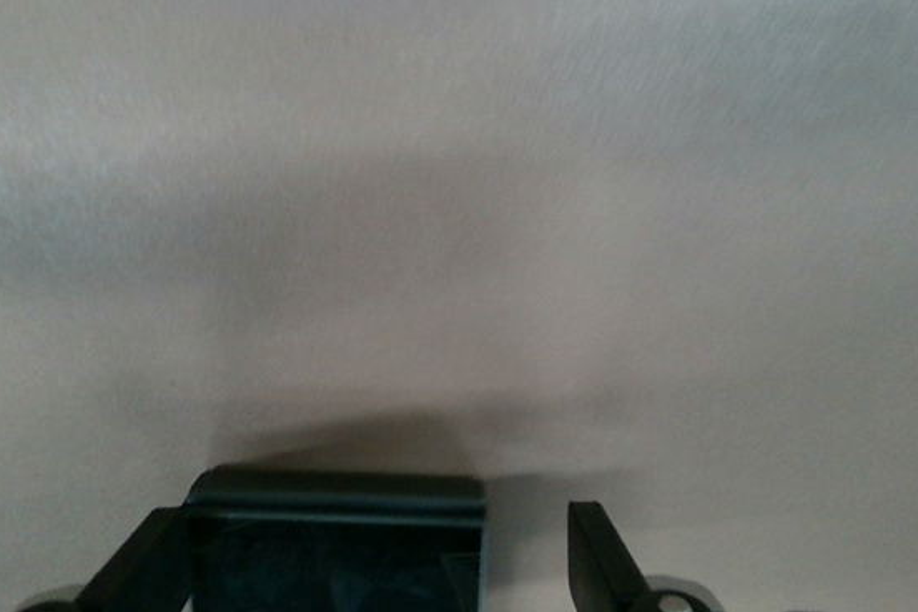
teleop check: sideways distance from claw to the phone located at 336,577? A rough figure will do.
Left 0.01 m.
what is distance of the phone located at 336,577 to the camera
(A) 0.10 m (B) 0.15 m (C) 0.04 m (D) 0.07 m
B
